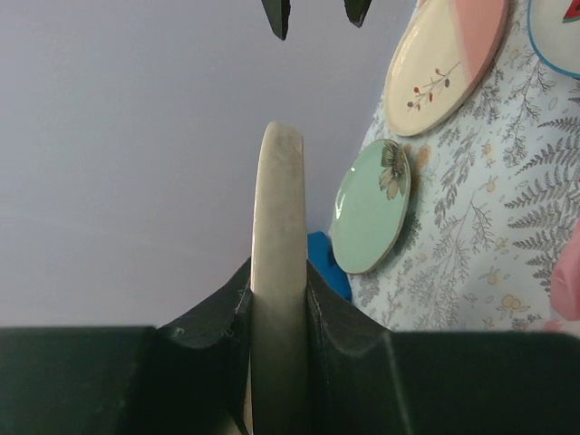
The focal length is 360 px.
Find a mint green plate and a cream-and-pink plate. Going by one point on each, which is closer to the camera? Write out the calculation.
Mint green plate: pixel (372, 203), depth ≈ 51.9 cm
Cream-and-pink plate: pixel (449, 43), depth ≈ 43.1 cm
Compare the depths: 43.1 < 51.9
Closer: cream-and-pink plate
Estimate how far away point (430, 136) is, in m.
0.439
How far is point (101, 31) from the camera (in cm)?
51.5
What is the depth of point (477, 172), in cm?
35.5
